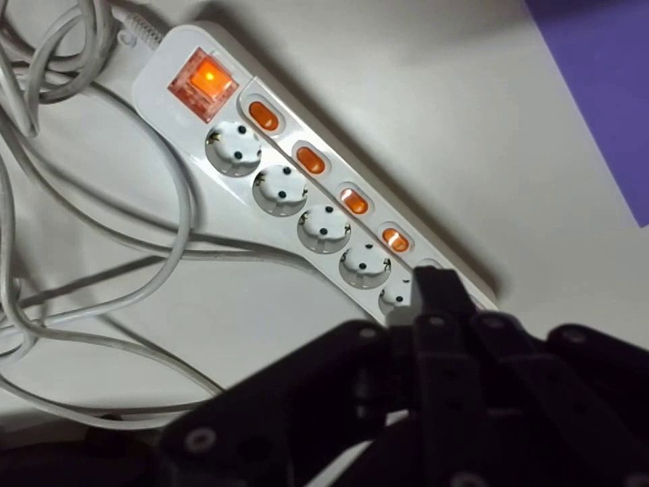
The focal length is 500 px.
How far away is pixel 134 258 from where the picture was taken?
0.433 meters

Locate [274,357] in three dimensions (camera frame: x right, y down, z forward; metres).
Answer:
(-0.047, 0.107, 0.465)

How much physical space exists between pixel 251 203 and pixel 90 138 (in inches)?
5.54

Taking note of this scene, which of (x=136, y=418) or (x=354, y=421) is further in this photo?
(x=136, y=418)

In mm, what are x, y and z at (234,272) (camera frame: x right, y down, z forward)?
(-76, 25, 427)

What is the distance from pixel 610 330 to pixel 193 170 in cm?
37.1

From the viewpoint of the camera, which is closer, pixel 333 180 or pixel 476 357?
pixel 476 357

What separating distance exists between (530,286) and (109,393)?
1.370 ft

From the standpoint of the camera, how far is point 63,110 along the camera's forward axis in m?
0.379

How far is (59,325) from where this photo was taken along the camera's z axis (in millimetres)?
472

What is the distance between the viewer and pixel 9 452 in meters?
0.540

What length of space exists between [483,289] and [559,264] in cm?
6.9

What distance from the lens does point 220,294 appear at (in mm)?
440

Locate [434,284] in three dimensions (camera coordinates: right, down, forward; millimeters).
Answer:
(34, 13, 154)

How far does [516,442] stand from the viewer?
87 millimetres

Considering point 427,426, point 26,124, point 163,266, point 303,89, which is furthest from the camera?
point 163,266

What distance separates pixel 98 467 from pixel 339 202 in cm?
36.5

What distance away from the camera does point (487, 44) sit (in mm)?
323

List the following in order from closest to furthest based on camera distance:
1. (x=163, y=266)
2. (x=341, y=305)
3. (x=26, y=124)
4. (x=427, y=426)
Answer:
(x=427, y=426)
(x=26, y=124)
(x=163, y=266)
(x=341, y=305)

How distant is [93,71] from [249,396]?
1.053 ft

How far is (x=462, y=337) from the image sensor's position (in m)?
0.122

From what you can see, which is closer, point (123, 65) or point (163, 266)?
point (123, 65)

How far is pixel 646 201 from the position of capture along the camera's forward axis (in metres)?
0.359
